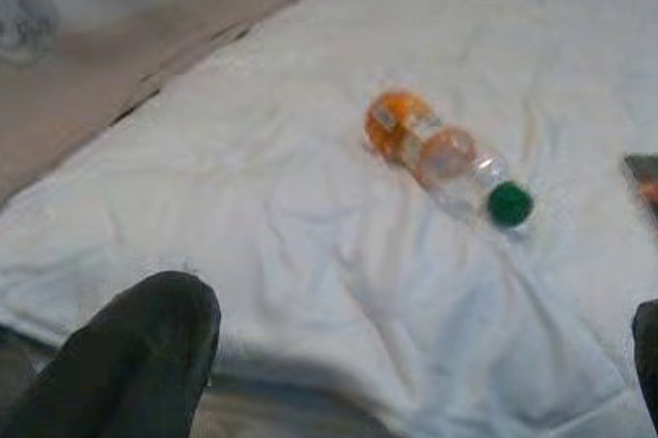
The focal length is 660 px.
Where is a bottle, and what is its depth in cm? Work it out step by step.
Location: (462, 171)
Opposite edges: (429, 190), (469, 133)
Span in pixels = √((469 - 429)² + (190 - 133)²) = 70 px
Real span ≈ 5.9 cm
Distance = focal length · real span / span in pixels = 660 · 5.9 / 70 = 55.6 cm
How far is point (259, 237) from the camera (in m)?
0.492
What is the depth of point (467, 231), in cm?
49.6
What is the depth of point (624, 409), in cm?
41.7
